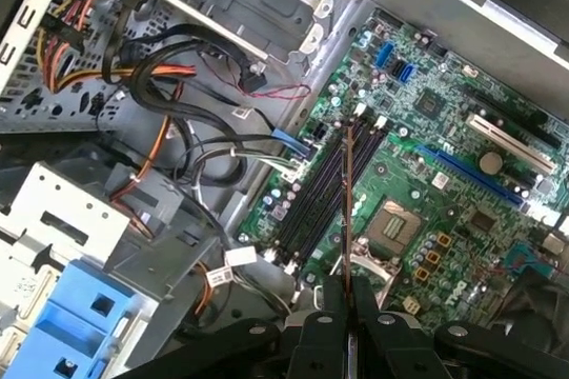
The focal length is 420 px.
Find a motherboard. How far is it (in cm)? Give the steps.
Position in the image: (466, 173)
Endpoints: (306, 121), (533, 259)
Size in the image = √((533 − 306)² + (259 − 121)²) = 266 px
Actual size ≈ 23.9 cm
Depth = focal length × actual size ÷ size in the image = 420 × 23.9 ÷ 266 = 37.7 cm
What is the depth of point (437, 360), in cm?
9.0
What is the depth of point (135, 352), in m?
0.253
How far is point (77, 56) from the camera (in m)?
0.276
